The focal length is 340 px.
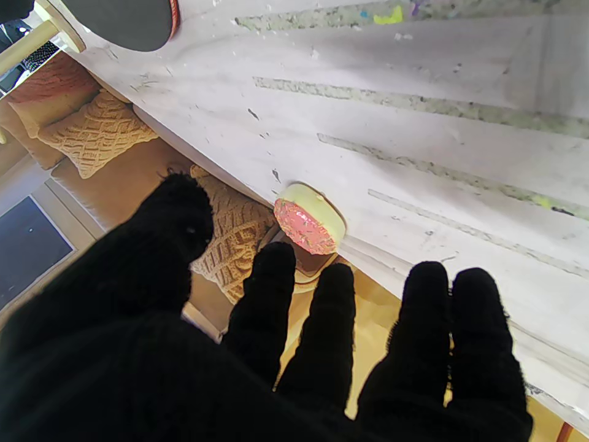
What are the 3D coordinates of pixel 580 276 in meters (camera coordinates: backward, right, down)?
(-0.168, 0.145, 0.028)

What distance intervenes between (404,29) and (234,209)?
19.66 inches

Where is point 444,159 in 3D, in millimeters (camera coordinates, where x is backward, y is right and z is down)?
(-170, 76, -31)

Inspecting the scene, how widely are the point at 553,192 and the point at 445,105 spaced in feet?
0.190

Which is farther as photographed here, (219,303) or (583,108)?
(219,303)

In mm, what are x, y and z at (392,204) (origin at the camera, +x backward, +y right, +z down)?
(-239, 70, -12)

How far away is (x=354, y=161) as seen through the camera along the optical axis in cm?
23.0

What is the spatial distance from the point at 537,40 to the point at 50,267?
71.7cm

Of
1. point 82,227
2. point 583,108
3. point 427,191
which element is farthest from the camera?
point 82,227

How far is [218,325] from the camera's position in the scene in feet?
1.635

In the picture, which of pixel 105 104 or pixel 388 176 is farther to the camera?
pixel 105 104

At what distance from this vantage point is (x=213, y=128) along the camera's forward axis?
1.270ft

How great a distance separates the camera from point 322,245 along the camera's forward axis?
33.5 cm

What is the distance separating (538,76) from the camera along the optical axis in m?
0.111

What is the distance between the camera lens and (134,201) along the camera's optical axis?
64.1 cm

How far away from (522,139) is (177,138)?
24.45 inches

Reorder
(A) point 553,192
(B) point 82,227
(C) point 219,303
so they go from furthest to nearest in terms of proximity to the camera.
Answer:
(B) point 82,227 → (C) point 219,303 → (A) point 553,192

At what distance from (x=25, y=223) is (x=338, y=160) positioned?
69.6 cm

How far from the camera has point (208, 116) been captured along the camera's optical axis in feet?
1.200

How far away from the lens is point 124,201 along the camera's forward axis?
2.115ft

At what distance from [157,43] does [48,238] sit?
516 millimetres

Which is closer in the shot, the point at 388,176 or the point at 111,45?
the point at 388,176

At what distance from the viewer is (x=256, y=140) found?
1.062ft
